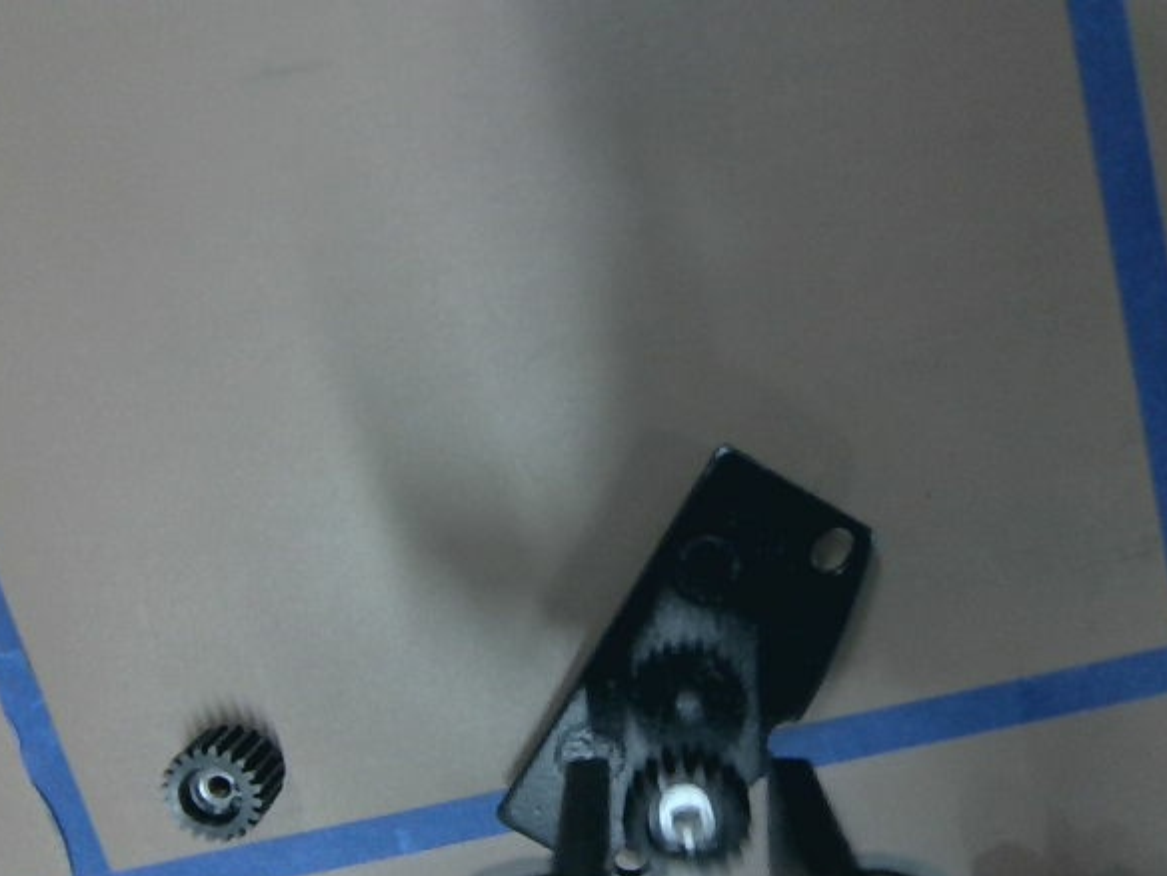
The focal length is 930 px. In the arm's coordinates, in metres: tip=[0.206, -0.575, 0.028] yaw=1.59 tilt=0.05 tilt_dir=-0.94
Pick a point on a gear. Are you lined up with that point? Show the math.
Gear: pixel (222, 781)
Spot straight below the gripper: (688, 816)
Error right in the picture ≈ -0.095 m
Error up in the picture ≈ -0.005 m (measured parallel to the ground, though from here the point appears above the landing spot)
Picture right, in the arm's axes = (cos(yaw), sin(yaw)) = (cos(1.59), sin(1.59)) = (-0.019, 1.000)
Picture up, in the arm's axes = (-sin(yaw), cos(yaw)) = (-1.000, -0.019)
Move = error right × picture right + error up × picture up = -0.095 × (-0.019, 1.000) + (-0.005) × (-1.000, -0.019) = (0.007, -0.095) m
Goal = tip + move = (0.206, -0.575) + (0.007, -0.095) = (0.213, -0.670) m
Distance to move = √(0.007² + (-0.095)²) = 0.095 m
Lined up (within 0.02 m)? 0.095 ≥ 0.02, so no
